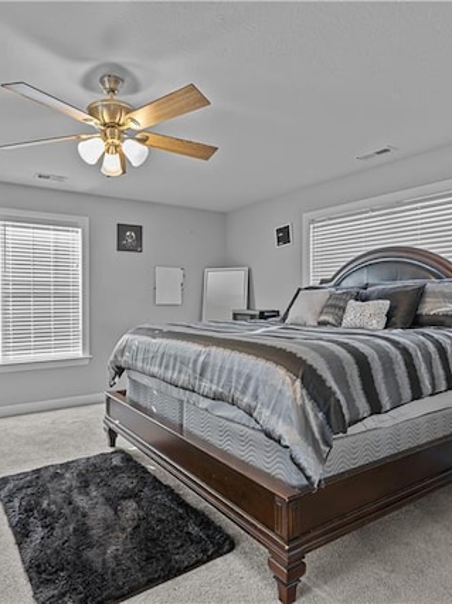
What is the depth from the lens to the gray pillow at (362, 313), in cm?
312.3
